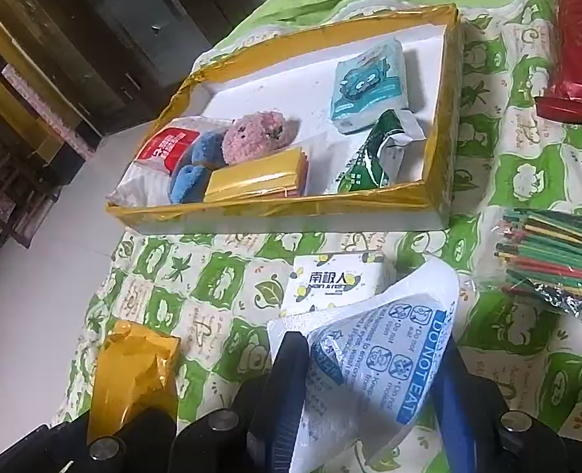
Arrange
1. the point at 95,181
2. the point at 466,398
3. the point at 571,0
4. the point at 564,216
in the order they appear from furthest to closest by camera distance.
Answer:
the point at 95,181 → the point at 571,0 → the point at 564,216 → the point at 466,398

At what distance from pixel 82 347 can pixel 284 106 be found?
0.30 metres

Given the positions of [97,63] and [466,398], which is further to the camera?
[97,63]

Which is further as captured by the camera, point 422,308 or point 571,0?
point 571,0

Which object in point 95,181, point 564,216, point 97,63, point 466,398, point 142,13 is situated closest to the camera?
point 466,398

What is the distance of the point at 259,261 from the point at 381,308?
0.515 feet

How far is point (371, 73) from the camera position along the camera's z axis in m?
0.28

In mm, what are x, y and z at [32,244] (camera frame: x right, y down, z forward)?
(-1745, 49, 2317)

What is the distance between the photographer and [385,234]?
0.23 meters

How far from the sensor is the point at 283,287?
0.24 meters

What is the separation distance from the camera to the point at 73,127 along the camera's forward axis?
239.3 centimetres

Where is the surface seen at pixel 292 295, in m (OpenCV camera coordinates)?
(0.000, 0.030, 0.210)

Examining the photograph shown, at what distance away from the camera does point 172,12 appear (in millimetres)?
1382

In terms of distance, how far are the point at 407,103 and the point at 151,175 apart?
219 mm

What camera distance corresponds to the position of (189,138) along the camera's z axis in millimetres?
360

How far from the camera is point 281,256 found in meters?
0.26

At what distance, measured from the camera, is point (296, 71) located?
37.3 cm

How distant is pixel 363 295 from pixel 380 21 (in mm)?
238

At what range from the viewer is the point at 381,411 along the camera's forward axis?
0.11 meters

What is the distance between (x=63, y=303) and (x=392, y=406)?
184.6 cm

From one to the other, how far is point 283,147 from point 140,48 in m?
1.71

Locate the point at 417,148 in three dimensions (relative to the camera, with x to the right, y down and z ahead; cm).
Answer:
(7.9, -5.6, 24.5)

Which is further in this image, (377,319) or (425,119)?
(425,119)
